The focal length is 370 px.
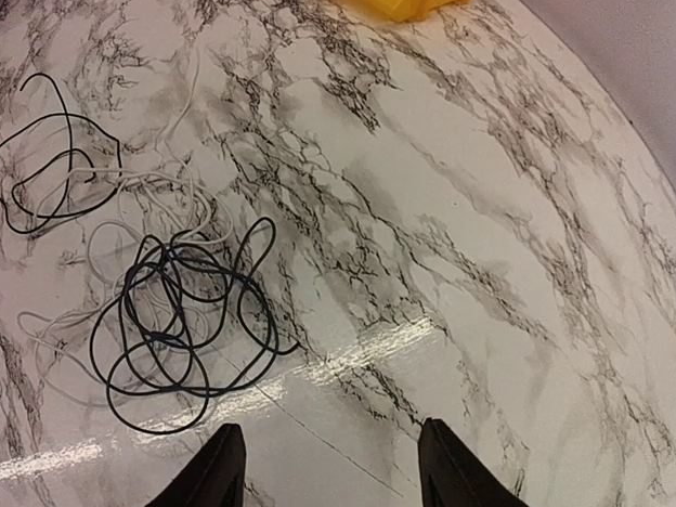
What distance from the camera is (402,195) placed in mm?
249

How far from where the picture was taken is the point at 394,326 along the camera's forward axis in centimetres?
21.6

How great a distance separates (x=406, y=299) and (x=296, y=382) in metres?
0.082

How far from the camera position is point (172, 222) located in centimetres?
22.5

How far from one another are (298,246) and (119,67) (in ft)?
0.807

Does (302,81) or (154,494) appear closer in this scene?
(154,494)

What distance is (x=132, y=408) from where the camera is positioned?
7.13 inches

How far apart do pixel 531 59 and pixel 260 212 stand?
0.336m

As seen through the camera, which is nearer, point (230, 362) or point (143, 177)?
point (230, 362)

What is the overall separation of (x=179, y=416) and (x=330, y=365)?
0.092 meters

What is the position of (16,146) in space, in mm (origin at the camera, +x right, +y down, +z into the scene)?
(-283, -94, 235)

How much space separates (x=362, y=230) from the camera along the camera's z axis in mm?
236

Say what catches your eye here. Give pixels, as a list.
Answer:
- white cable (119,199)

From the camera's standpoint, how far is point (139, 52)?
28.2 centimetres

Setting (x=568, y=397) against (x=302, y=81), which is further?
(x=302, y=81)

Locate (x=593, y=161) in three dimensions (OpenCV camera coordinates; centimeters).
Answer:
(24.0, -8.6, 28.8)

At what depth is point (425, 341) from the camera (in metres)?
0.215

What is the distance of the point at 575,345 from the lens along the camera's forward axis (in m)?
0.223
